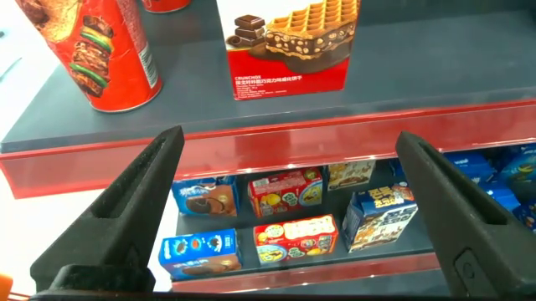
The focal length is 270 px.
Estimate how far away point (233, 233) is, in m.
0.466
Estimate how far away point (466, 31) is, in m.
0.279
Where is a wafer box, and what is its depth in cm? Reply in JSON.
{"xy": [289, 37], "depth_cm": 18.7}
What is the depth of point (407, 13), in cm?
30.8
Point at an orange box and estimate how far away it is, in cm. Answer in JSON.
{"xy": [291, 239], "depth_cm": 46.0}
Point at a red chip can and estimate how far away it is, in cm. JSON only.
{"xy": [90, 29], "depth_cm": 18.1}
